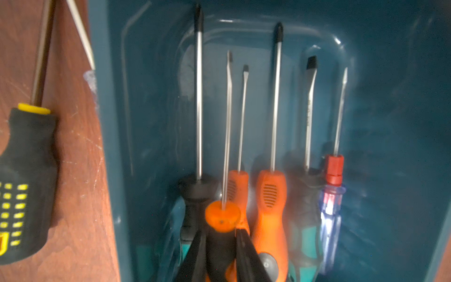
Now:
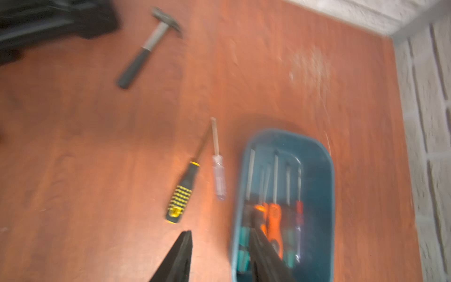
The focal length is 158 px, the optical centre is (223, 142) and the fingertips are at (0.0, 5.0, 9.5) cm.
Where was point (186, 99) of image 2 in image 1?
out of view
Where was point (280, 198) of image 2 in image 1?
[288, 155]
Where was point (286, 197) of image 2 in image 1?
[303, 151]
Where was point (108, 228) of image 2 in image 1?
out of view
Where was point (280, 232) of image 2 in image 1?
[282, 236]
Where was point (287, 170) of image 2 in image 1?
[307, 83]
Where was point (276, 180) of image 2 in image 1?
[274, 114]
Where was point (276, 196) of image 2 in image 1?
[274, 152]
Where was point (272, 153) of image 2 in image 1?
[270, 39]
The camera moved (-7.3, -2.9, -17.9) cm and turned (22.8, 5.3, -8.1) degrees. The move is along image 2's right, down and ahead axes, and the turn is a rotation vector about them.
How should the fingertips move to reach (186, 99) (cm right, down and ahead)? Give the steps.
In image 1: out of view, so can't triangulate
Depth by eye ≈ 30.6 cm
Right of the camera ≈ -7.1 cm
Down from the camera ≈ -7.7 cm
From the fingertips = (right, down, depth) - fingertips = (-7.1, -7.7, 30.6) - (0.0, 5.0, 9.5) = (-7.1, -12.7, 21.1) cm
Would the fingertips close on that exact spot? no
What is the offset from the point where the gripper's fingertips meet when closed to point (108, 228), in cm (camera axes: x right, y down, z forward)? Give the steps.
In image 1: out of view, so can't triangulate
Depth by eye ≈ 24.5 cm
Right of the camera ≈ -17.9 cm
Down from the camera ≈ 12.5 cm
From the fingertips = (right, down, depth) - fingertips = (-17.9, 12.5, 24.5) - (0.0, 5.0, 9.5) = (-17.9, 7.5, 15.0) cm
Would the fingertips close on that exact spot? no
